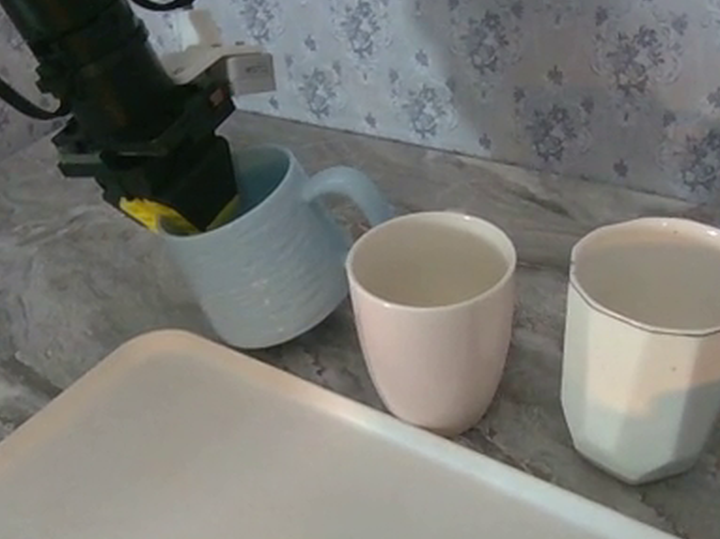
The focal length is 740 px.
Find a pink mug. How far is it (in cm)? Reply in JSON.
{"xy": [433, 316], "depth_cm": 32.6}
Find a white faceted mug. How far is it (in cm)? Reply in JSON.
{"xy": [664, 342], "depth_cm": 28.9}
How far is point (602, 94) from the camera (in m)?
0.541
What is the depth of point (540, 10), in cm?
52.8
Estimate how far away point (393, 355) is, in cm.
35.5
